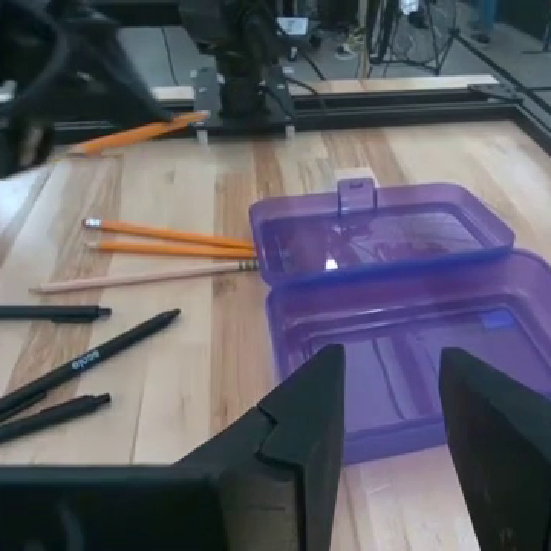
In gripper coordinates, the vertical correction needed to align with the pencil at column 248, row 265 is 3.3 inches down.
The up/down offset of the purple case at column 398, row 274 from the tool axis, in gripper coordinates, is 3.0 inches down.
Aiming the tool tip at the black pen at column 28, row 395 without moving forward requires 8.6 inches left and 5.0 inches down.
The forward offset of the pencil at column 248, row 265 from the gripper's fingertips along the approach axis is 12.2 inches.
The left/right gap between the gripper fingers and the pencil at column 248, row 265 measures 3.9 inches left.
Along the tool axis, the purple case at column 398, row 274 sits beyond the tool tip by 10.6 inches.
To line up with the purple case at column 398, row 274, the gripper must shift right.
